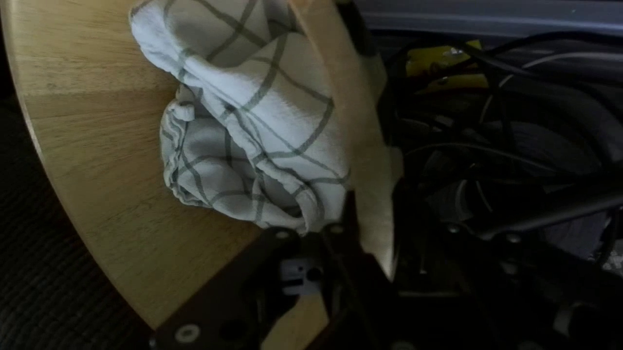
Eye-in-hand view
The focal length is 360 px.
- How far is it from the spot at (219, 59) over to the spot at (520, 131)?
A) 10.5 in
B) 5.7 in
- A
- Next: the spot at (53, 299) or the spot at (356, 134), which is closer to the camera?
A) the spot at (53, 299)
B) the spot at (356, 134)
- B
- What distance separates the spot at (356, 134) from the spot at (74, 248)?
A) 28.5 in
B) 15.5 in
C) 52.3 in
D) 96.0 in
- B
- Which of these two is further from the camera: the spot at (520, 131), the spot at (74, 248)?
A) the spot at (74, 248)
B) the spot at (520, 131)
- A
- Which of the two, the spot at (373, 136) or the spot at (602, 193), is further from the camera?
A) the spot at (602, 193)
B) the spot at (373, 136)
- A
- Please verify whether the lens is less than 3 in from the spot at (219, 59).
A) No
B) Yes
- A
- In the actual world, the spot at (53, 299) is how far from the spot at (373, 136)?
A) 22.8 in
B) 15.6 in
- B
